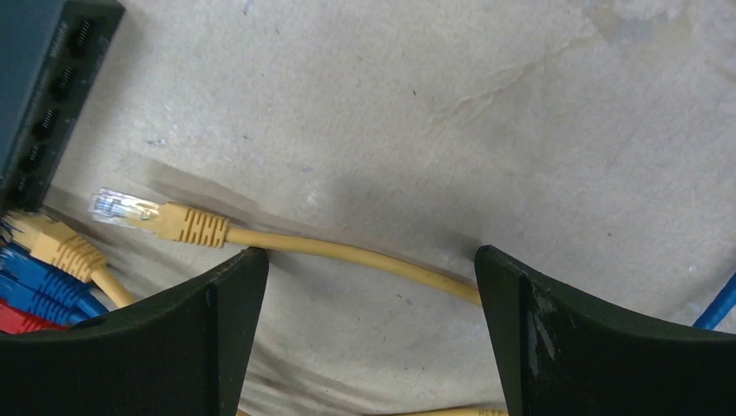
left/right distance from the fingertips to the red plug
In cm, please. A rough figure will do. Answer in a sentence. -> The arm's lateral step to align the jaws with the red plug is 14 centimeters left.
